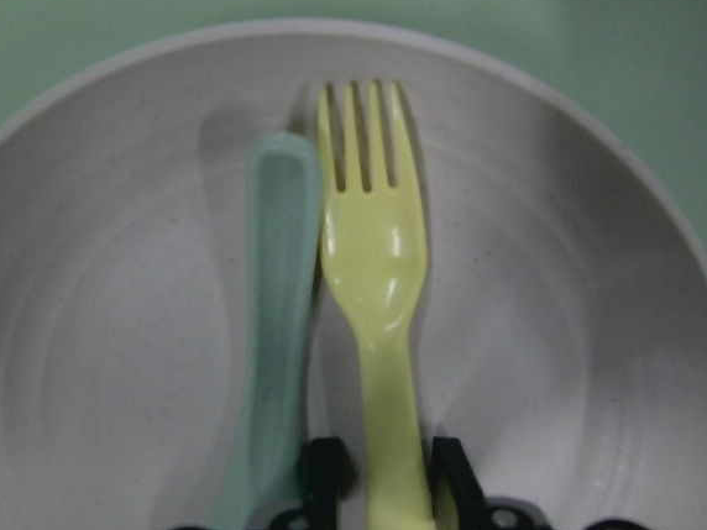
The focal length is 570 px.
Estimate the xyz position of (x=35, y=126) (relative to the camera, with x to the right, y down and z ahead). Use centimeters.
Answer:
(-6.4, -2.8, 11.4)

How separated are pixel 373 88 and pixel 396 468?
0.306ft

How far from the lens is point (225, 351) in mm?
148

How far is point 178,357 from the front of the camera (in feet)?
0.48

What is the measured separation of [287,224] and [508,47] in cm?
6.9

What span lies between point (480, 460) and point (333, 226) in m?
0.08

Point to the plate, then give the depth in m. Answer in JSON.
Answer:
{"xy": [94, 282], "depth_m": 0.141}

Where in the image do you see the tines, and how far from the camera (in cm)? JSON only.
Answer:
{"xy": [361, 132], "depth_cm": 13.1}

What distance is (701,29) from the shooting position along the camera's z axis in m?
0.14

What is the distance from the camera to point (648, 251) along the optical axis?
133mm

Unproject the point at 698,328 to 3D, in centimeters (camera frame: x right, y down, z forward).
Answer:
(8.1, 1.5, 13.5)

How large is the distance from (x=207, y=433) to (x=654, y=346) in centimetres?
11.6

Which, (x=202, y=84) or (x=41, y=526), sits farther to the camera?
(x=41, y=526)

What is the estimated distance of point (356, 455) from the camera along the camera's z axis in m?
0.15

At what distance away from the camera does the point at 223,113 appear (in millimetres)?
131

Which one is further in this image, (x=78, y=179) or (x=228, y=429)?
(x=228, y=429)

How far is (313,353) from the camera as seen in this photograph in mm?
148

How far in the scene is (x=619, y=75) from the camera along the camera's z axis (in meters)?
0.14
